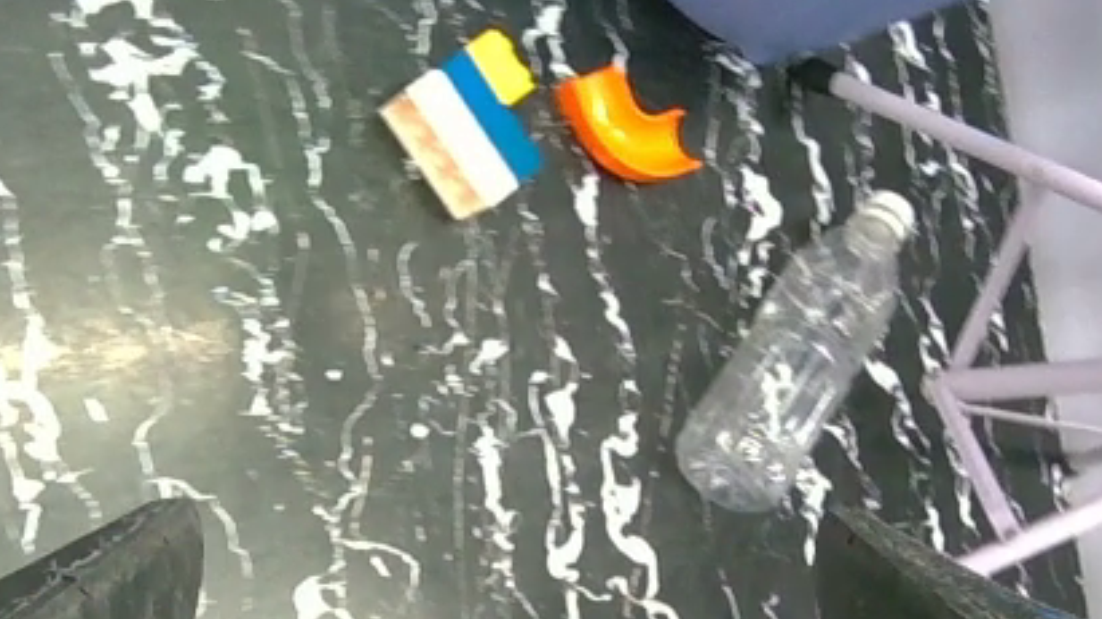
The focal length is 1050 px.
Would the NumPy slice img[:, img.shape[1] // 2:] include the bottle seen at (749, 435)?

yes

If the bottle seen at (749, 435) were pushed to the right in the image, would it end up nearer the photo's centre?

no

